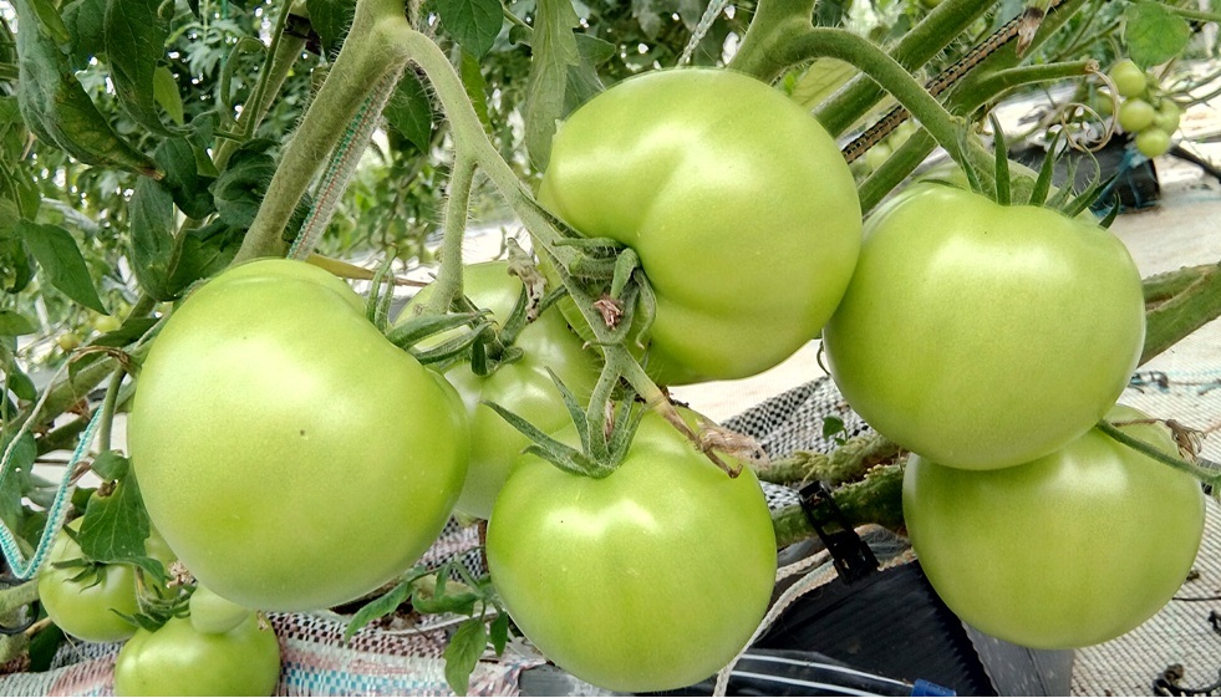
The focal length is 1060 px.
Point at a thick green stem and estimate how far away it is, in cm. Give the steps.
Pixel: (881, 76)
Edge pixels: (804, 34), (963, 131)
Apparent span = √((963 - 804)² + (131 - 34)²) = 186 px
True span ≈ 4.9 cm
Depth = focal length · true span / apparent span = 1060 · 4.9 / 186 = 27.9 cm
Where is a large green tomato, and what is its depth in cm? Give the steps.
Pixel: (293, 442)
Edge pixels: (193, 293), (385, 581)
Apparent span = √((385 - 193)² + (581 - 293)²) = 346 px
True span ≈ 7.9 cm
Depth = focal length · true span / apparent span = 1060 · 7.9 / 346 = 24.2 cm
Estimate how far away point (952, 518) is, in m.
0.32
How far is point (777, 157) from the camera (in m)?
0.24
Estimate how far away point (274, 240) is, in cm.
36.0
